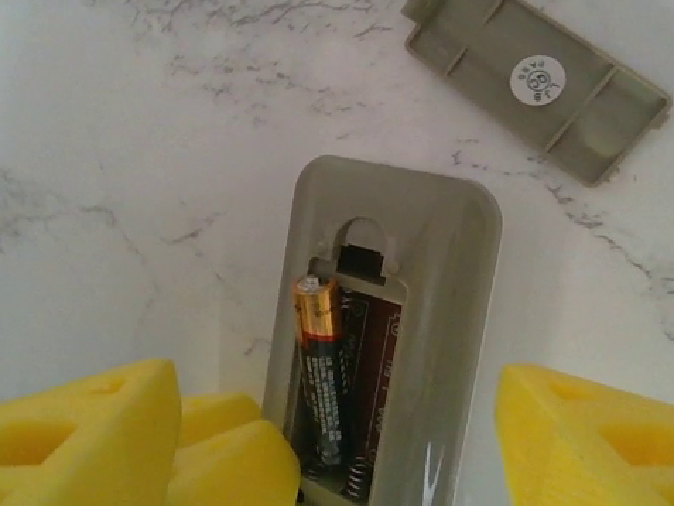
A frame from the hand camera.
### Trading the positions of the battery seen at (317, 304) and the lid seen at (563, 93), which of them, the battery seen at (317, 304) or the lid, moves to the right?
The battery

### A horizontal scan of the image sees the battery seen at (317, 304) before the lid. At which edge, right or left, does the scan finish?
Right

